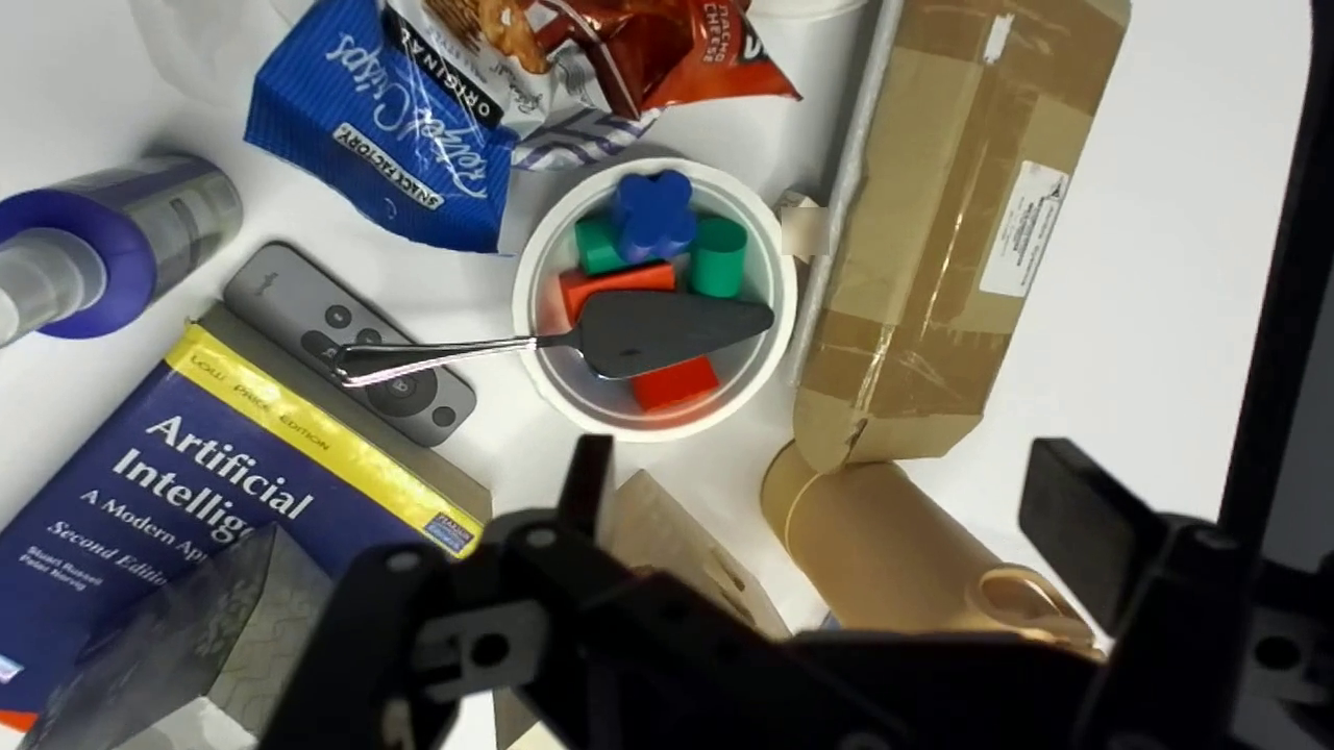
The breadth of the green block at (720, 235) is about 3 centimeters.
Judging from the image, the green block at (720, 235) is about 4 centimeters long.
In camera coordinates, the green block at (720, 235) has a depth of 41 centimeters.
